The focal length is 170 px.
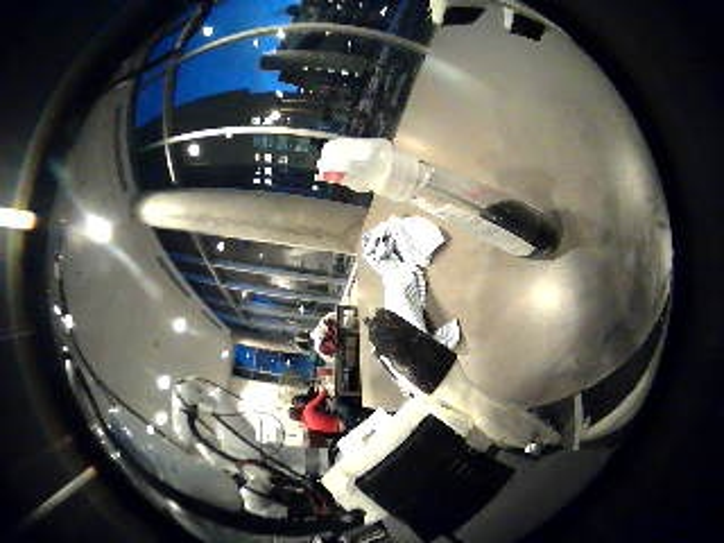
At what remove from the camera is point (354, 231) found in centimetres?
200.4

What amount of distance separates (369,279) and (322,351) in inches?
51.27

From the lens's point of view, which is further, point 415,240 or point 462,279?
point 415,240

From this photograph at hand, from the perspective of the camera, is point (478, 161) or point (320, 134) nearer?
point (478, 161)

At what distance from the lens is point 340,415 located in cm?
165.1

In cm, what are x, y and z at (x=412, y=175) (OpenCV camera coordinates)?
(3.3, -5.6, 9.3)

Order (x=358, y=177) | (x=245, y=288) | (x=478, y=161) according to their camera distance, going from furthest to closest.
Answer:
(x=245, y=288)
(x=478, y=161)
(x=358, y=177)

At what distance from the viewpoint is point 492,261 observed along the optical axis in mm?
206

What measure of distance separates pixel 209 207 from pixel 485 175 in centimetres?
250.6

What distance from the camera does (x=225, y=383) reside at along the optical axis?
14.726 ft

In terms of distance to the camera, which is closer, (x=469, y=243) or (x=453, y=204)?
(x=453, y=204)

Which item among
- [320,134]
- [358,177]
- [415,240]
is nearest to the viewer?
[358,177]

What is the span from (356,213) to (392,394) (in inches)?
74.72

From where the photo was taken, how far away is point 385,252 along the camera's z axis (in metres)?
0.474

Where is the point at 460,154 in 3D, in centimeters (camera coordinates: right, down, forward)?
(21.1, -23.4, 28.0)

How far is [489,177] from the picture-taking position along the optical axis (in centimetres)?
21.2

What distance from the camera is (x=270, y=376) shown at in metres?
5.665

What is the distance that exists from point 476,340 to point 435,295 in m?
0.130

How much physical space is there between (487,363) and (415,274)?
23.4 cm

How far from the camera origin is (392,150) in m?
0.084

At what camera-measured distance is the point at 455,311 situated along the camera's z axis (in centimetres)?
26.3

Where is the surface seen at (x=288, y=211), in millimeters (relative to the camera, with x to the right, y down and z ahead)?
(-797, -636, 1807)

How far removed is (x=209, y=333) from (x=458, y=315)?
6737mm
